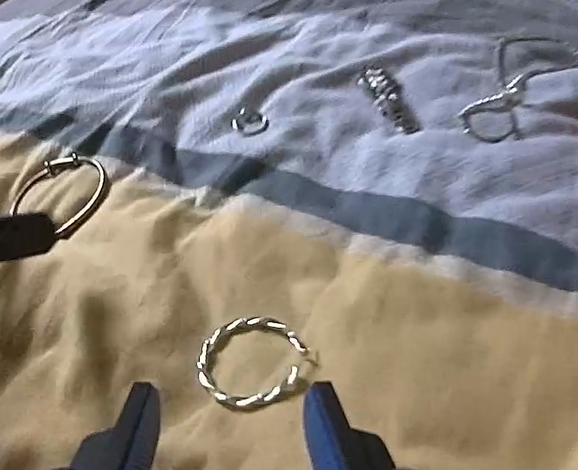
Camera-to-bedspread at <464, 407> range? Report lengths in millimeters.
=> 142 mm
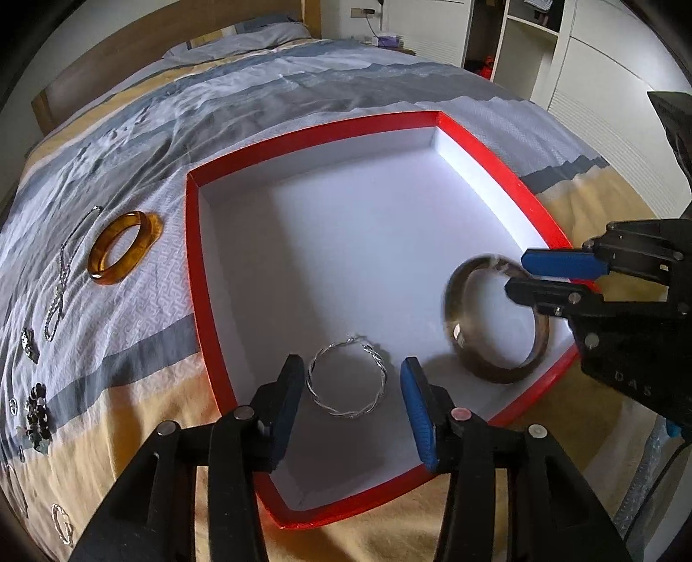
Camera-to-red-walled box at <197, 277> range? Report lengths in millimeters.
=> 115 mm
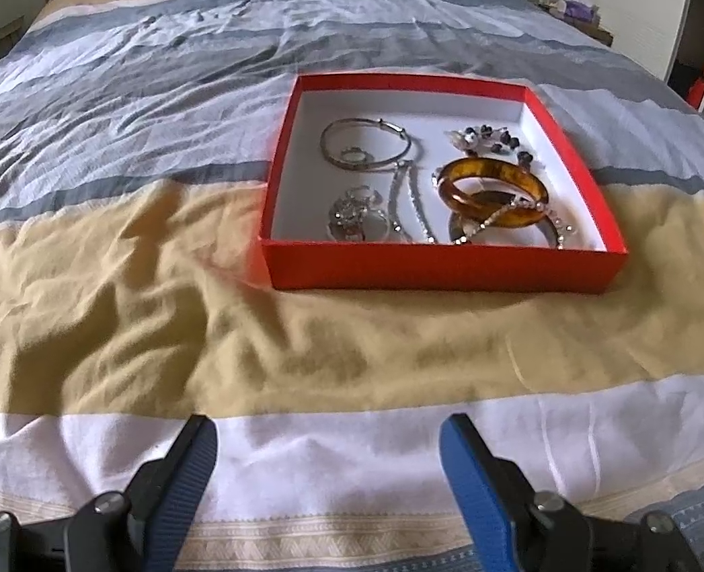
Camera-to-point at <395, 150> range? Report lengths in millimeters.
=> 305 mm
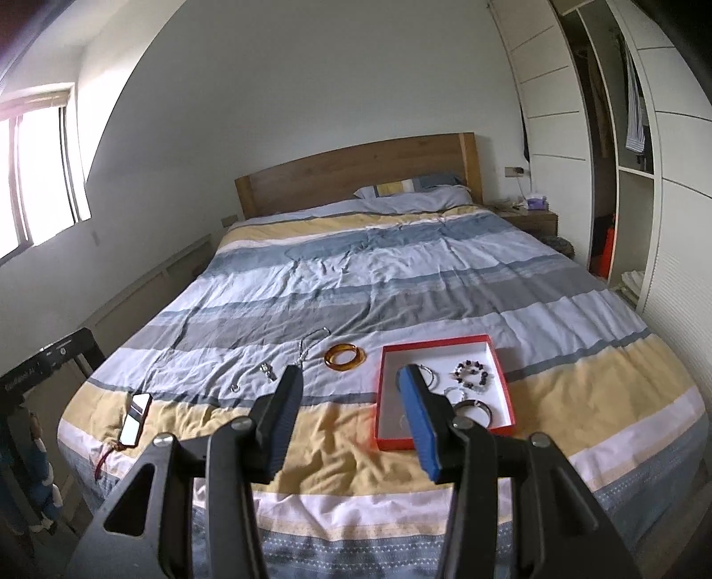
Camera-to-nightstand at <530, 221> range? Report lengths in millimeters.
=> 1526 mm
